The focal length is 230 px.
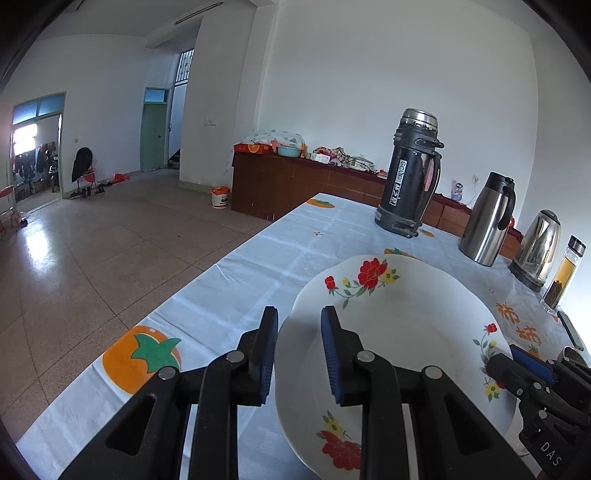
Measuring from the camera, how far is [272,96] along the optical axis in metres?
2.424

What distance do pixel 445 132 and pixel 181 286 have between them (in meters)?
2.912

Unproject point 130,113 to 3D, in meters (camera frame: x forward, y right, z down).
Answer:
(3.250, -3.733, -3.128)

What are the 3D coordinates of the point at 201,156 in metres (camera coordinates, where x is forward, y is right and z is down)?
(3.137, -1.539, -1.563)

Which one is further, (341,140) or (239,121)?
(239,121)

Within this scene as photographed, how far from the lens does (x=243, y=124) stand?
2.669 m

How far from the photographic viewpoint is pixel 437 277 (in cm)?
16.1

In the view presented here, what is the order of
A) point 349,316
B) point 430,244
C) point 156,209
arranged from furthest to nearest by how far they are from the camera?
1. point 156,209
2. point 430,244
3. point 349,316

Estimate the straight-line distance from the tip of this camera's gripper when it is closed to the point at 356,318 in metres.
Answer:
0.046

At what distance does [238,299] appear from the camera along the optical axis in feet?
0.848

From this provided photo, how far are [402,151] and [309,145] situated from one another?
233.0 cm

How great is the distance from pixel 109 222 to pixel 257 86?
2568 millimetres

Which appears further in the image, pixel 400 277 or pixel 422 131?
pixel 422 131

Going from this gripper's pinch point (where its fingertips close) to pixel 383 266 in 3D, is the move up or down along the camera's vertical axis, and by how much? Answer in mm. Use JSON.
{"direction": "up", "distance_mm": 26}

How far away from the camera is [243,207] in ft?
8.947

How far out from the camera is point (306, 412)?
8.8 centimetres

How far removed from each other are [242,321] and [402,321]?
0.159 metres

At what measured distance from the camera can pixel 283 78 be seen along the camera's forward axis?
2266 millimetres

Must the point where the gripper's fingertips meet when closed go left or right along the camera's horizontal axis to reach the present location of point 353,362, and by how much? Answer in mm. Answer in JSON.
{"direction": "right", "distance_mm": 21}

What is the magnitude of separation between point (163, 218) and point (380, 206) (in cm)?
253.5

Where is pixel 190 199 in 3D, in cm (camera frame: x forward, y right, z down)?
(297.9, -157.1, -79.8)

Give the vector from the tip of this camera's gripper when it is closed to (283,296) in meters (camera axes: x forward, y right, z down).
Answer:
(0.147, -0.018, 0.017)

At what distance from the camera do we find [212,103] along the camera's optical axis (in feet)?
8.842

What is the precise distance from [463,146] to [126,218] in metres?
4.029

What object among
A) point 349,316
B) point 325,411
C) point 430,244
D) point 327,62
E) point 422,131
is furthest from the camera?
point 327,62

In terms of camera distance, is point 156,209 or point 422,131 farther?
point 156,209

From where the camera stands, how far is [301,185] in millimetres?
2338
